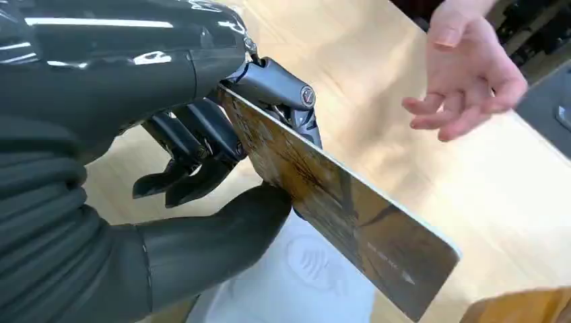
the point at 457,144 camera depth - 34.9 cm
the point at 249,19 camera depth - 29.8 cm
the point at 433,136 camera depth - 33.7 cm
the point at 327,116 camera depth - 27.6 cm
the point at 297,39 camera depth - 31.9 cm
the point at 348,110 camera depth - 29.5 cm
